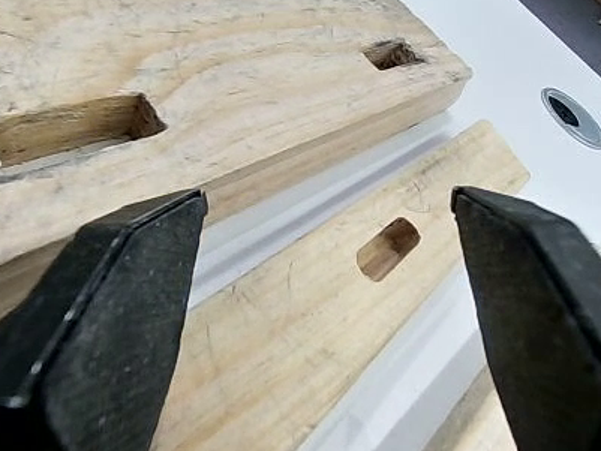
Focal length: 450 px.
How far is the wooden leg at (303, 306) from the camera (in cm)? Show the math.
Real span ~ 3.6 cm
Endpoints: (258, 267), (369, 362)
Span in pixels = sqrt((369 - 258)**2 + (362 - 267)**2) = 146 px
Distance = focal length * real span / span in pixels = 450 * 3.6 / 146 = 11.1 cm
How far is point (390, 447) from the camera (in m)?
0.120
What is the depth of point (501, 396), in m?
0.080
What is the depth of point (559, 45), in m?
0.418
